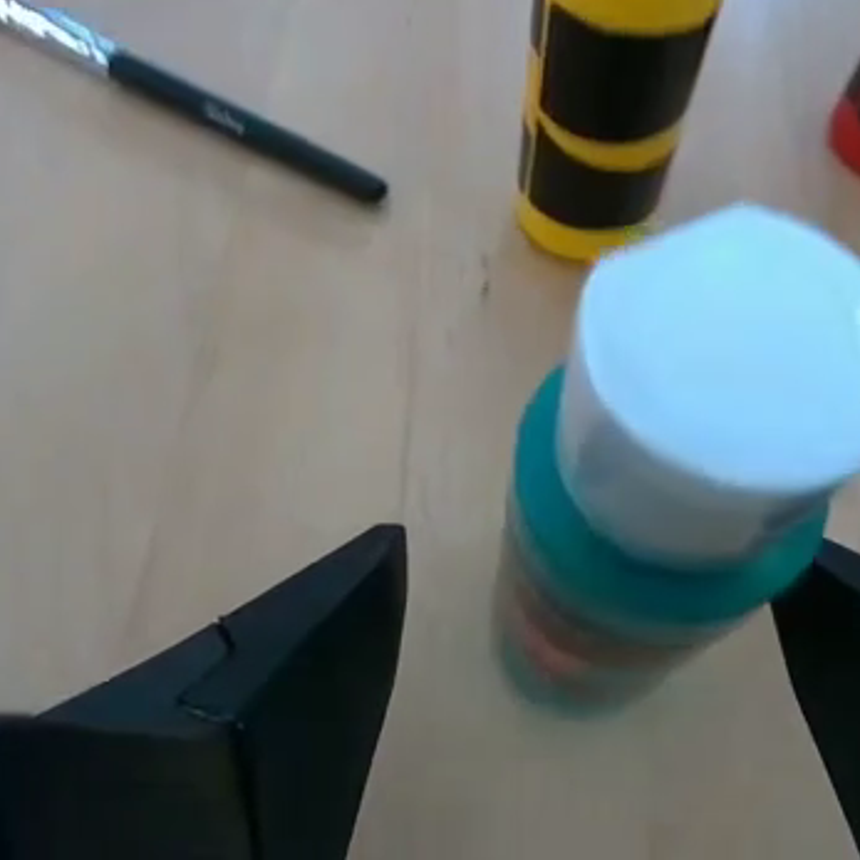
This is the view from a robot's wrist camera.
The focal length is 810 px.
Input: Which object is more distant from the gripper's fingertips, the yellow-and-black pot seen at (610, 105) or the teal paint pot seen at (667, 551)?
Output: yellow-and-black pot
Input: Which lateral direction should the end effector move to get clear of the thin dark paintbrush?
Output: right
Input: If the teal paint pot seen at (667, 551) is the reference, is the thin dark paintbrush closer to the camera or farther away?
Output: farther
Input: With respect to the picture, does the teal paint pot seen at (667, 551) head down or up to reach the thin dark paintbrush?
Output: up
